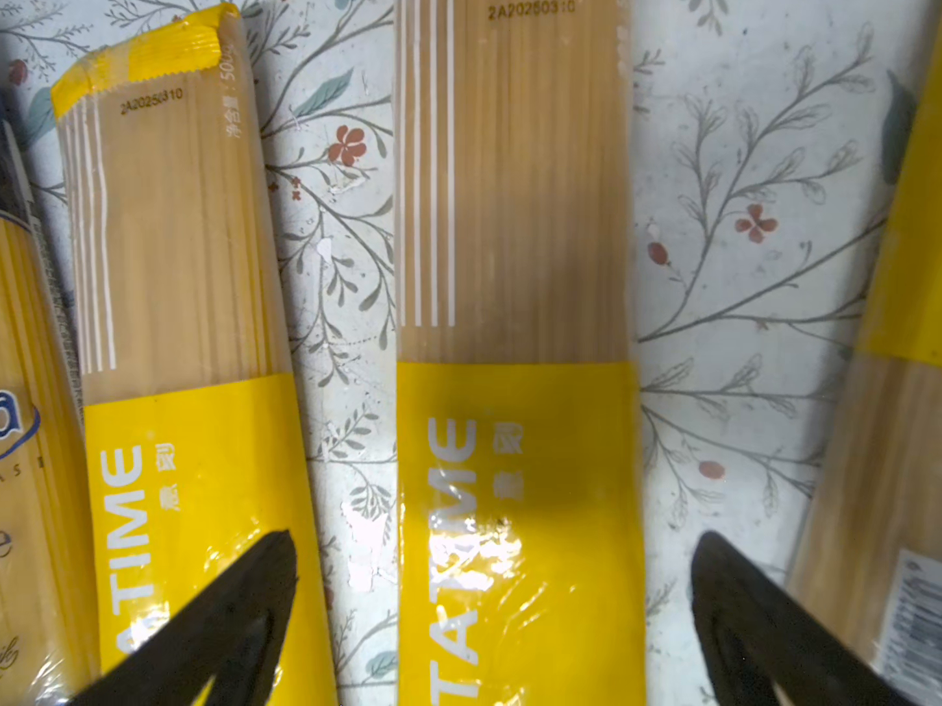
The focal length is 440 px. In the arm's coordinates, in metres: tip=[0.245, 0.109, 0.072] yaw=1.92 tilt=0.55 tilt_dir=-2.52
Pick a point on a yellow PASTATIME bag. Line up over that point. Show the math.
Yellow PASTATIME bag: at (519, 231)
Spot straight below the gripper: (508, 496)
Error right in the image ≈ 0.004 m
Error up in the image ≈ 0.074 m
Image right, in the arm's axes = (cos(yaw), sin(yaw)) = (cos(1.92), sin(1.92)) = (-0.342, 0.940)
Image up, in the arm's axes = (-sin(yaw), cos(yaw)) = (-0.940, -0.342)
Move = error right · image right + error up · image up = 0.004 · (-0.342, 0.940) + 0.074 · (-0.940, -0.342) = (-0.071, -0.022) m
Goal = tip + move = (0.245, 0.109) + (-0.071, -0.022) = (0.174, 0.087) m
Length of the move = √((-0.071)² + (-0.022)²) = 0.074 m
Lined up already (within 0.02 m)? 0.074 ≥ 0.02, so no
